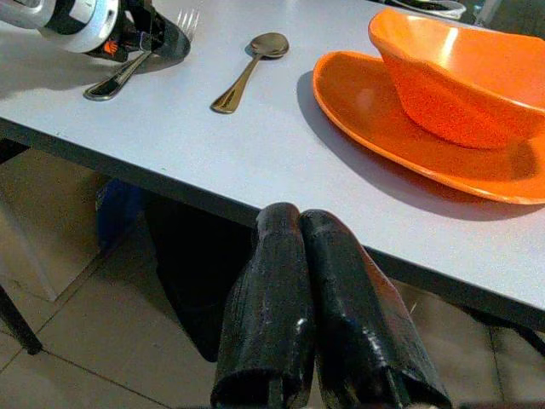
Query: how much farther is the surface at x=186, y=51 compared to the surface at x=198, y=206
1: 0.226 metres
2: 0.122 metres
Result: 2
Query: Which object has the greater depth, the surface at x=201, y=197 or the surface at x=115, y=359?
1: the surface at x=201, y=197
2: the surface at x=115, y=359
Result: 2
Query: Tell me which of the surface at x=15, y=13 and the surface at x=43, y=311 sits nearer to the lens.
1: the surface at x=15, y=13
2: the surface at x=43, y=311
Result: 1
